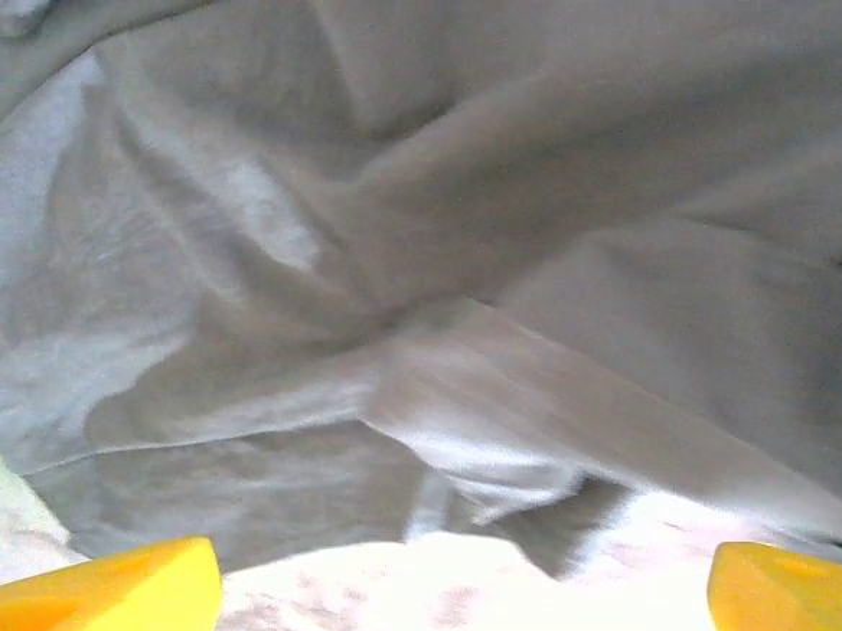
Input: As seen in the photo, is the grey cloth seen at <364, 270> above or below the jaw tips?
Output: Above.
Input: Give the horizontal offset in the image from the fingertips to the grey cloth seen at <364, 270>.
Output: 0.049 meters to the left.
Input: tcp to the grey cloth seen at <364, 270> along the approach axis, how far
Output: About 0.194 meters.
